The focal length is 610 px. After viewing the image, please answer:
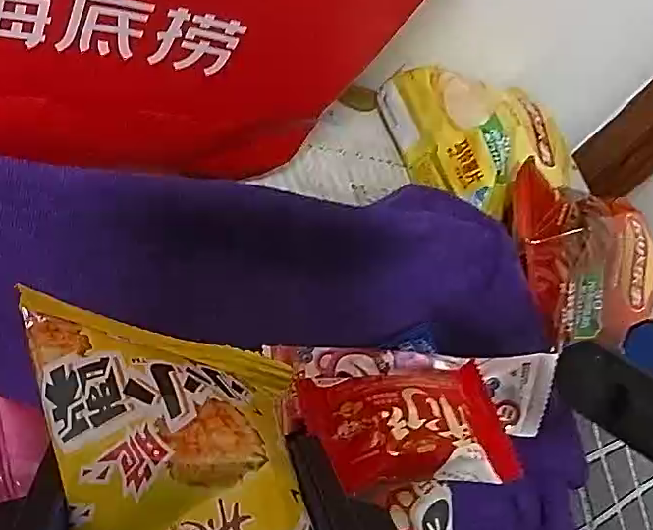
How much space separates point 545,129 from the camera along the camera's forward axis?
0.417m

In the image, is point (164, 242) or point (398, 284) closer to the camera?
point (164, 242)

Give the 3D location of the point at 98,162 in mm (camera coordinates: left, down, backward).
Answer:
(92, -43, -233)

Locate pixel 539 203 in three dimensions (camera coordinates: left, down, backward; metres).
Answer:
(-0.130, -0.037, -0.349)

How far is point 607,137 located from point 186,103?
21.77 inches

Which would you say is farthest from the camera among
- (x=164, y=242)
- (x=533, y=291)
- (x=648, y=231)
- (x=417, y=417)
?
(x=648, y=231)

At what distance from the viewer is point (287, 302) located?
0.870ft

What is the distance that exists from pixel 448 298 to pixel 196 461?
23.5 cm

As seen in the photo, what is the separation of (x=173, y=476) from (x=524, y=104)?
0.393m

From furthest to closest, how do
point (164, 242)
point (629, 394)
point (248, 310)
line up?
point (248, 310)
point (164, 242)
point (629, 394)

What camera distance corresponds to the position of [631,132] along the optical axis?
1.957 ft

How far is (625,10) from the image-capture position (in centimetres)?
44.6

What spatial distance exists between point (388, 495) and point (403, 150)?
242 mm

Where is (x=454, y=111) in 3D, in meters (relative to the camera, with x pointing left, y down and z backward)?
(-0.081, -0.094, -0.360)

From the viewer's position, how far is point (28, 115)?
7.86 inches

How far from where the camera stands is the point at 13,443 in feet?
0.398

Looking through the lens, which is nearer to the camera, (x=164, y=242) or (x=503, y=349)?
(x=164, y=242)

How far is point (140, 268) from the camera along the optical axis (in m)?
0.226

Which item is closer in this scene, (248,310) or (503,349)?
(248,310)

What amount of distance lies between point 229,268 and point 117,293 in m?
0.050

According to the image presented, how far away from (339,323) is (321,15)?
0.453ft

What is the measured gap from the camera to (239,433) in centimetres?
10.1

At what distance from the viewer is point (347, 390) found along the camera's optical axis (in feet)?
0.722
